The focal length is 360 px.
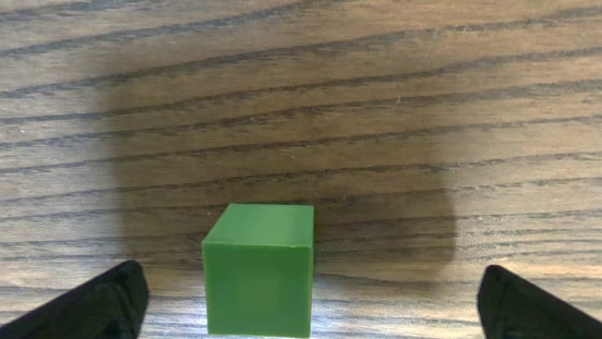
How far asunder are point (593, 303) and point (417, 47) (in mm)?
104

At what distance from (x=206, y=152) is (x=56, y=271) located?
0.232 feet

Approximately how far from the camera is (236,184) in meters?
0.113

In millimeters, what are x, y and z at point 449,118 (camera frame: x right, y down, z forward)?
(45, -15, 106)

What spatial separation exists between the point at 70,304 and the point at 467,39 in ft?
0.387

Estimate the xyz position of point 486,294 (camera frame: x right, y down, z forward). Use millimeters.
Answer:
(50, 33, 93)

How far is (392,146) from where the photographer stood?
0.108 meters

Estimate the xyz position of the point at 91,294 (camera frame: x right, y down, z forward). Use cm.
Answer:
(-4.6, 2.8, 8.0)

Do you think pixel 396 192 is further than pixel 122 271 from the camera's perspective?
Yes

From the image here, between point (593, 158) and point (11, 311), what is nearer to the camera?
point (593, 158)

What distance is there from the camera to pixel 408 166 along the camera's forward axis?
0.109m

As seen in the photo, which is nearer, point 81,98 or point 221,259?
point 221,259

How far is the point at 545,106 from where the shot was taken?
10.3 cm

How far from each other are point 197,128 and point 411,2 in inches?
2.85

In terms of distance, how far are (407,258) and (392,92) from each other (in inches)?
2.12

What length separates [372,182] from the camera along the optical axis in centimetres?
11.1

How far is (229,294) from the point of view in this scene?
0.089 metres

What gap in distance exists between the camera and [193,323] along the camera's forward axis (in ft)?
0.408

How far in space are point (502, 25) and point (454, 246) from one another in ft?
0.223

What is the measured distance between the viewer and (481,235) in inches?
4.46

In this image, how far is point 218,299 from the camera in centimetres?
9.0
